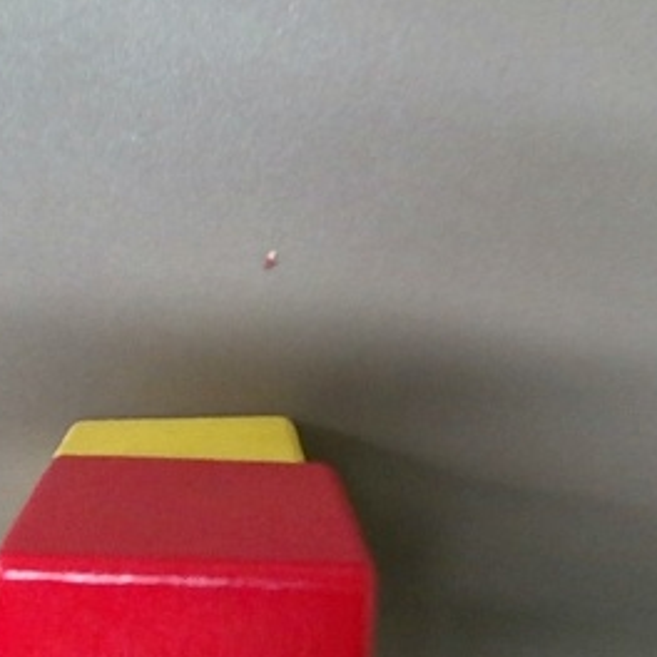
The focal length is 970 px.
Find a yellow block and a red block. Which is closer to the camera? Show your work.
Yellow block: pixel (267, 436), depth: about 20.1 cm
Red block: pixel (182, 603), depth: about 12.6 cm
Compare the depths: 12.6 < 20.1
Answer: red block
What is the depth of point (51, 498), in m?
0.147
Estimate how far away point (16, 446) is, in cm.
21.6
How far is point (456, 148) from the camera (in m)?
0.207
